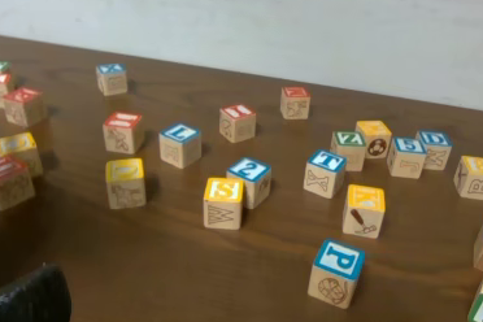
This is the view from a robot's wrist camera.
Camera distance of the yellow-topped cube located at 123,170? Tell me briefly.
About 354 millimetres from the camera.

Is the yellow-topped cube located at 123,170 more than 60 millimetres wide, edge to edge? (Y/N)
N

